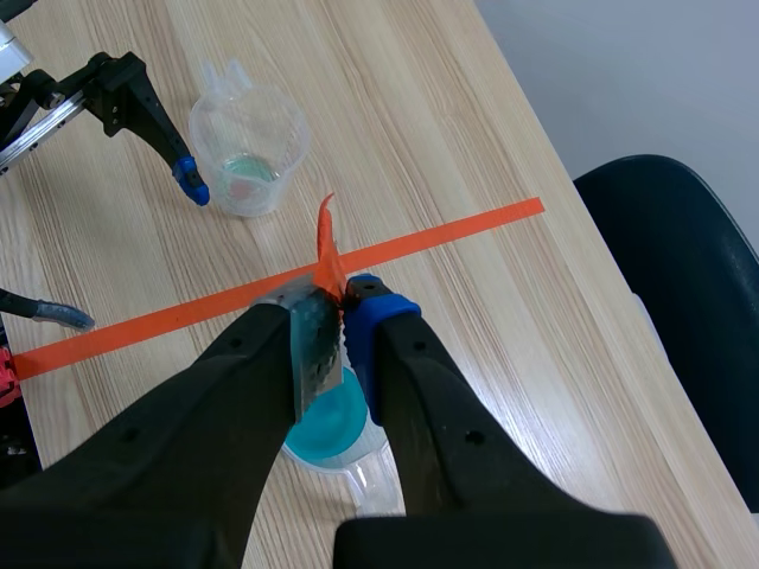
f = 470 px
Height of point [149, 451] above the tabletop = 34.4 cm
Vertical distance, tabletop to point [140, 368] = 0.0 cm
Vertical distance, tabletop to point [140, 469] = 34.6 cm
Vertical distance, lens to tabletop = 41.5 cm
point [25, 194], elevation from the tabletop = 0.0 cm
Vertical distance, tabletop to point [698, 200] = 7.6 cm
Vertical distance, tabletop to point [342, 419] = 1.7 cm
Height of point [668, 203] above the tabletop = 5.5 cm
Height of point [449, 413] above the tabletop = 34.7 cm
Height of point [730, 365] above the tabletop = 2.4 cm
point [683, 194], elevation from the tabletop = 6.9 cm
